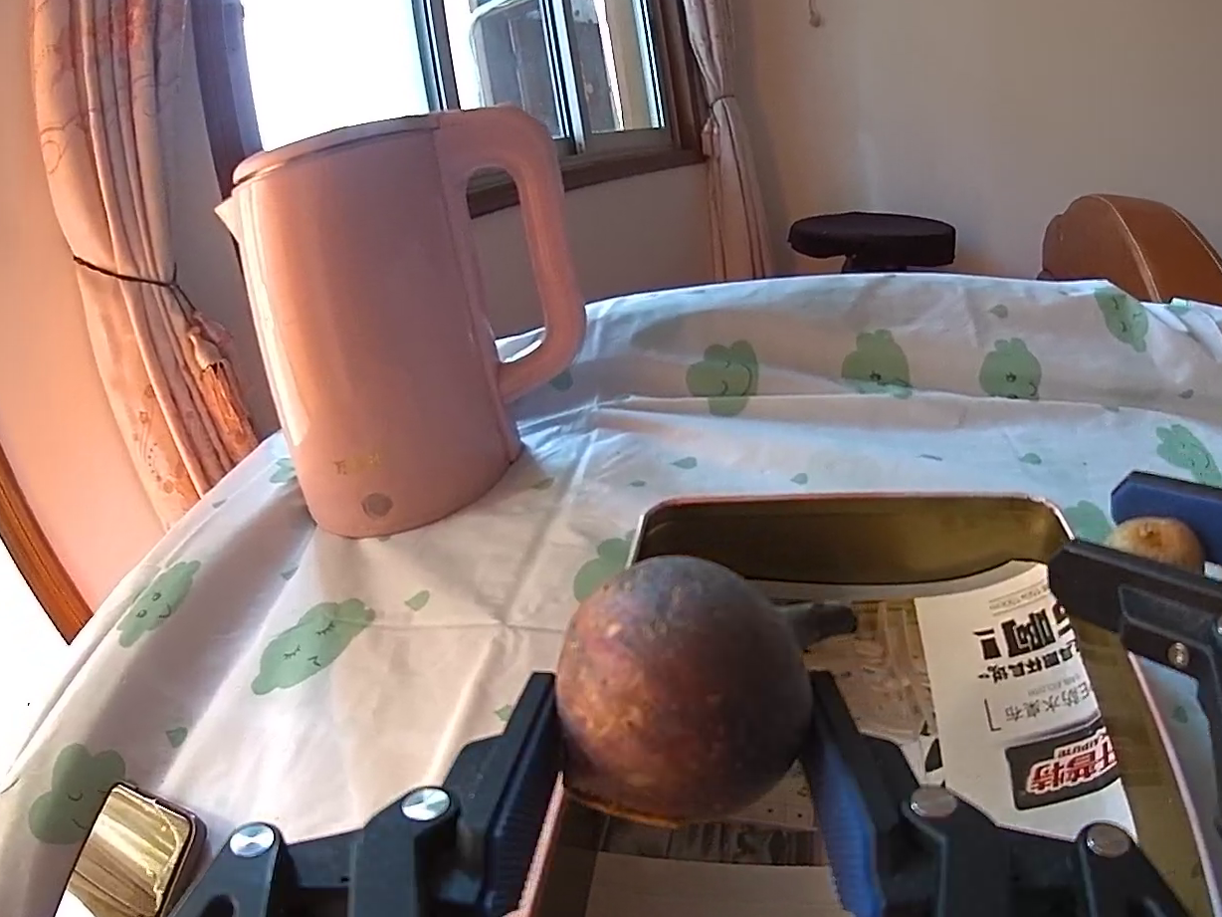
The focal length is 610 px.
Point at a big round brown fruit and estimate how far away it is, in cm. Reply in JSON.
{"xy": [683, 683], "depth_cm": 9.0}
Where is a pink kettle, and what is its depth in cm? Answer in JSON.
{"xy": [399, 330], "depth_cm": 26.8}
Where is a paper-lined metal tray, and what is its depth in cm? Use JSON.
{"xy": [847, 509], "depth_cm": 20.8}
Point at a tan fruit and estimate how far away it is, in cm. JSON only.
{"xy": [1157, 543], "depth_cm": 10.2}
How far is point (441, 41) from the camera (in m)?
0.97
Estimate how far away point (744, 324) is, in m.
0.38
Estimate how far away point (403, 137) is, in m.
0.22
